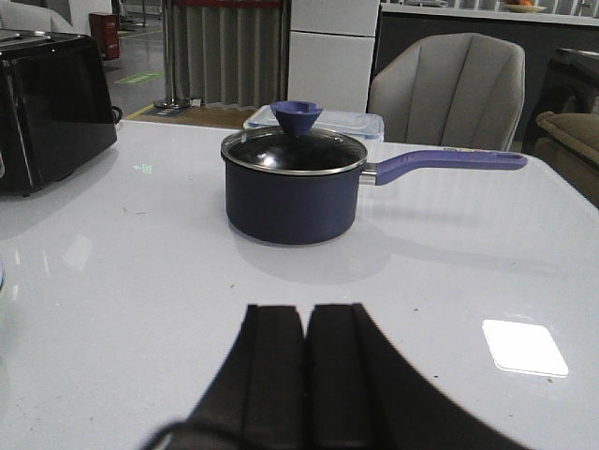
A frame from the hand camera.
* **more remote of the spot at column 591, row 272 and the spot at column 581, row 138:** the spot at column 581, row 138
* **Distance (the spot at column 60, row 354, the spot at column 581, row 138):** 157.1 centimetres
* **estimated depth of the spot at column 139, row 437:** 29.4 centimetres
* **range to the spot at column 174, row 356:** 35.8 centimetres
* **the spot at column 102, row 92 depth estimate:** 70.2 centimetres
* **camera range to the spot at column 60, row 354:** 35.2 centimetres
* **range to the spot at column 101, row 405:** 31.4 centimetres
* **the spot at column 101, row 405–the spot at column 591, row 272 distance:** 50.1 centimetres
